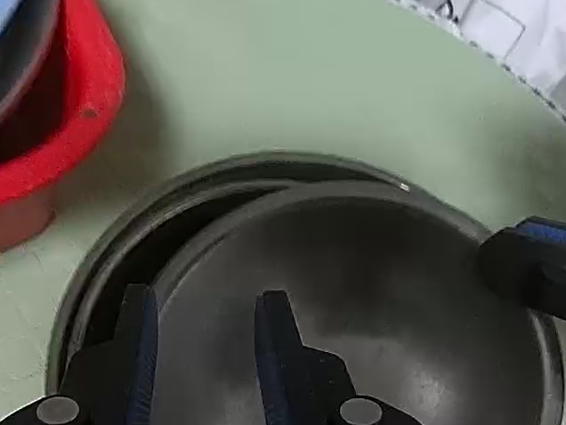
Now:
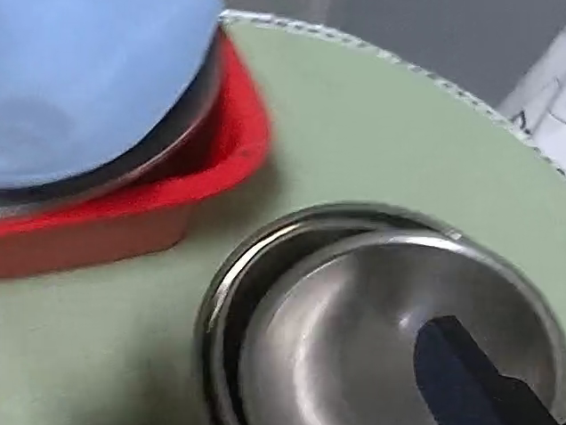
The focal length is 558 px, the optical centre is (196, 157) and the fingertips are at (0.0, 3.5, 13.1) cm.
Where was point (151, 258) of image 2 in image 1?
[21, 250]
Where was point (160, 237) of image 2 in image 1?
[23, 225]
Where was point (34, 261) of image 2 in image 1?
out of view
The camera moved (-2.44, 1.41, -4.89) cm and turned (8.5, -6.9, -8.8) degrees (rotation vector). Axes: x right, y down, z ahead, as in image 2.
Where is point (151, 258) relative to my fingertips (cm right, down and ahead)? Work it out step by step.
In image 1: (21, 250)
Lens distortion: too large to triangulate
Depth by eye ≈ 25.5 cm
Right of the camera = (x - centre x) · depth / focal length = (151 - 196) · 25.5 / 558 = -2.1 cm
Down from the camera = (y - centre y) · depth / focal length = (258 - 157) · 25.5 / 558 = 4.6 cm
From the fingertips = (right, down, depth) - fingertips = (-2.1, 4.6, 25.5) - (0.0, 3.5, 13.1) = (-2.1, 1.1, 12.4) cm
Between the fingers? no
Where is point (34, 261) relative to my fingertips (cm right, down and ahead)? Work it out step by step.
In image 1: out of view, so can't triangulate
Depth by eye ≈ 23.4 cm
Right of the camera ≈ -7.1 cm
Down from the camera ≈ 4.5 cm
From the fingertips = (right, down, depth) - fingertips = (-7.1, 4.5, 23.4) - (0.0, 3.5, 13.1) = (-7.1, 1.0, 10.3) cm
Between the fingers? no
